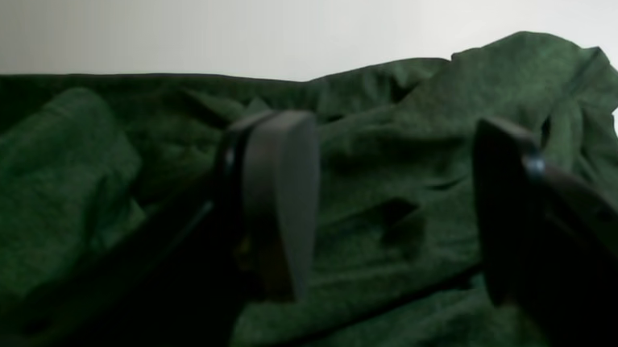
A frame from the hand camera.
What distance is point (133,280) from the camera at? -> about 6.7 centimeters
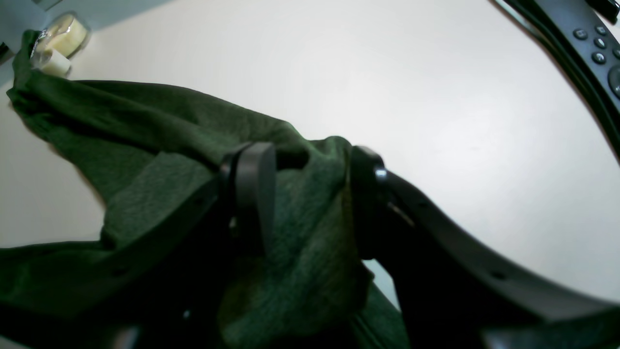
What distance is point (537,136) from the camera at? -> about 15.1 centimeters
